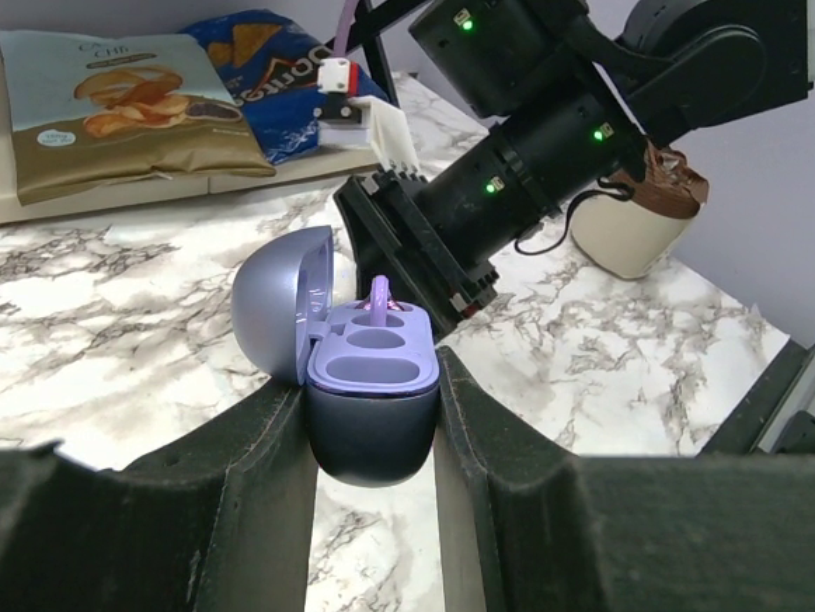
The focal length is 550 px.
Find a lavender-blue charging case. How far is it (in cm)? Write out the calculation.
Pixel: (368, 378)
Edge pixels: (272, 240), (422, 462)
Size in the image = √((422 − 272)² + (462 − 240)²) = 268 px
True size ≈ 5.5 cm
Depth = focal length × true size / size in the image = 550 × 5.5 / 268 = 11.3 cm
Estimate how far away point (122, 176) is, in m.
0.427
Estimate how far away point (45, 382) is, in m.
0.323
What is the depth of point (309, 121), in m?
0.546
